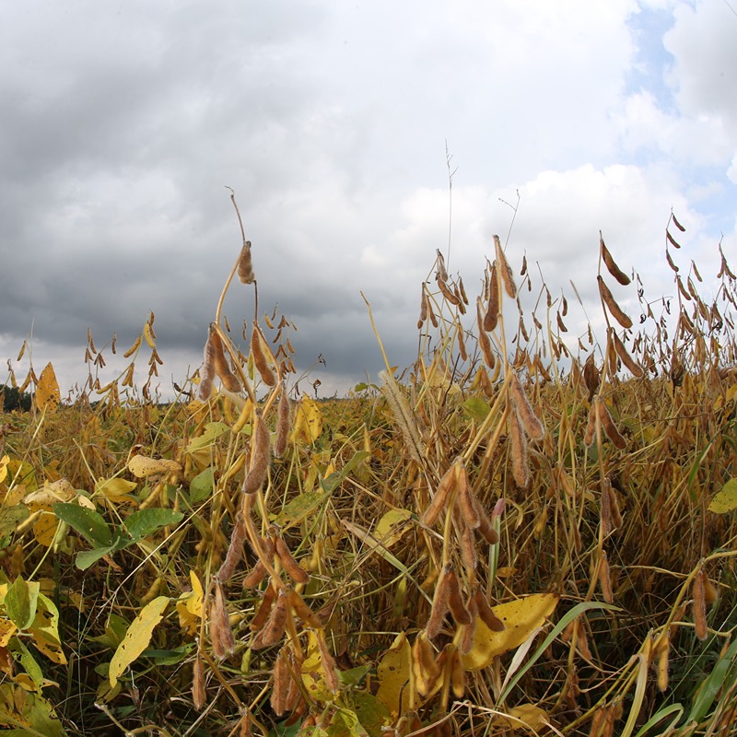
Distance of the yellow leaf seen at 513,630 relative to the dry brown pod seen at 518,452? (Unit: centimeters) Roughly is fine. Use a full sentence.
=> Taking depth into account, the dry brown pod seen at 518,452 and the yellow leaf seen at 513,630 are 17 cm apart.
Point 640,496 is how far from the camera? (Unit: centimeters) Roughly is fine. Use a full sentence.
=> In this image, the depth of point 640,496 is roughly 93 cm.
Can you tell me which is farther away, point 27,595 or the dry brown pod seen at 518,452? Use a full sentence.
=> Of point 27,595 and the dry brown pod seen at 518,452, the more remote from the camera is point 27,595.
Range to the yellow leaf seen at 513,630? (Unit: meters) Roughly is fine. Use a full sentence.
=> The yellow leaf seen at 513,630 sits 0.64 m from the camera.
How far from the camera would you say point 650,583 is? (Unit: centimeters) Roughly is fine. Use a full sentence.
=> The range from the camera to point 650,583 is 87 cm.
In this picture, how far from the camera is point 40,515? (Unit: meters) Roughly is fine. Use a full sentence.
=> The distance from the camera to point 40,515 is 0.89 m.
